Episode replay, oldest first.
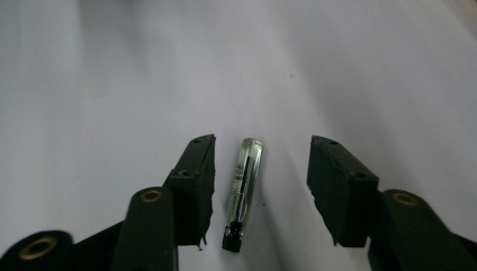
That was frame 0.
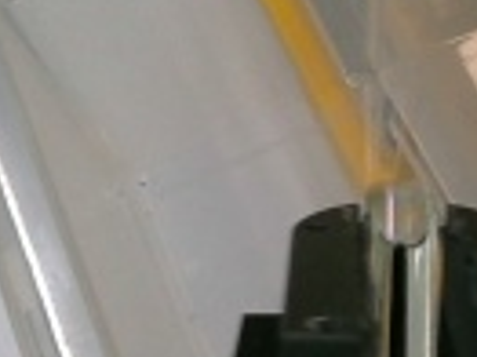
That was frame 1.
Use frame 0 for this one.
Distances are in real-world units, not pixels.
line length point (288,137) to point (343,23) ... 8.9 cm
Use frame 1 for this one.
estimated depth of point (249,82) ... 34.3 cm
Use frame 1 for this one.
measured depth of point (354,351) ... 7.4 cm
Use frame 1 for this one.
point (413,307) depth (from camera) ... 8.7 cm
